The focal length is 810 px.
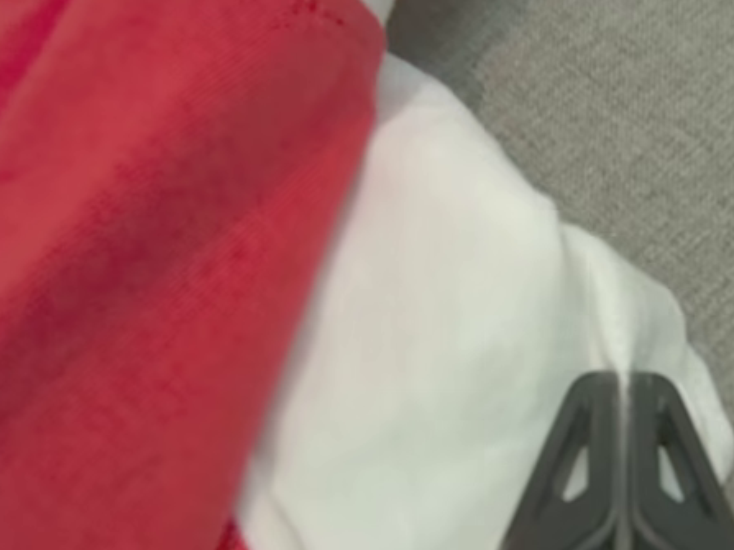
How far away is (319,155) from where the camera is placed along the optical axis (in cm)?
11.1

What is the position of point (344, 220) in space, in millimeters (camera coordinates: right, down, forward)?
(-3, -7, 113)

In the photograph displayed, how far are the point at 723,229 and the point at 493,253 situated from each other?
4.2 cm

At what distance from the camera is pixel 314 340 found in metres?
0.106

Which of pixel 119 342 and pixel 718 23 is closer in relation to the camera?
pixel 119 342

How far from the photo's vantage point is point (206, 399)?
0.096 m

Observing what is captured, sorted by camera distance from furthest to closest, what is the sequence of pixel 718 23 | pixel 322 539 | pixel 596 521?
1. pixel 718 23
2. pixel 322 539
3. pixel 596 521

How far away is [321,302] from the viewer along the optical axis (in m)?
0.108

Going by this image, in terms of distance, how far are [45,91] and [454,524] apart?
6.7 cm

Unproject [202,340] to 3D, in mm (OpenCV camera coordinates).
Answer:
(-18, 8, 98)

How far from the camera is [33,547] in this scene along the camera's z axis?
0.286 ft

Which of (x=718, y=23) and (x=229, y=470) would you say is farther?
(x=718, y=23)

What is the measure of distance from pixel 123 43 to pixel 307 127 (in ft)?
0.071

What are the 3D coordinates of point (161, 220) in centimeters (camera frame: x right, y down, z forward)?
(-2.2, -0.6, 9.8)

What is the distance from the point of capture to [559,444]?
8.4 cm

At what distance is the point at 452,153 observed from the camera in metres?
0.111

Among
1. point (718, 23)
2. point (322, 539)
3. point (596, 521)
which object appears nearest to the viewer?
point (596, 521)

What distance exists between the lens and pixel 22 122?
0.335 ft

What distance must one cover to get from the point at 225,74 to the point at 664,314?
0.196 feet

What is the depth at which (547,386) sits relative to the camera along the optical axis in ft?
0.304

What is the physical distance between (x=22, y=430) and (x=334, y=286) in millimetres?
38

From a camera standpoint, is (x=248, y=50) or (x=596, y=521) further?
(x=248, y=50)

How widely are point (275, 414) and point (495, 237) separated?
35mm
